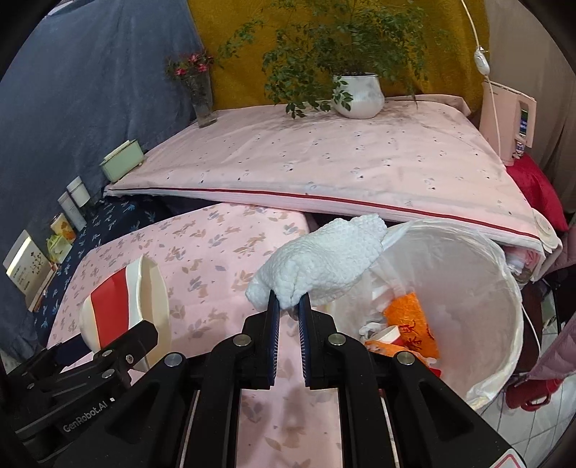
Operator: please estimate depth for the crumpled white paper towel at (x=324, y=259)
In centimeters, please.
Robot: ~12.9 cm
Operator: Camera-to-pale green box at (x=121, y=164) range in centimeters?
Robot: ~67.8 cm
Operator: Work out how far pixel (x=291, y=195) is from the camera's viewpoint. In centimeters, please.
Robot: ~35.2 cm
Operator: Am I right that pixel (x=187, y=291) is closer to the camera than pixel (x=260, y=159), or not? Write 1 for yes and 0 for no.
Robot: 1
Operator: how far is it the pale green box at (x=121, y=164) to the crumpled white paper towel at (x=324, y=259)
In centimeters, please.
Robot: ~95.4 cm
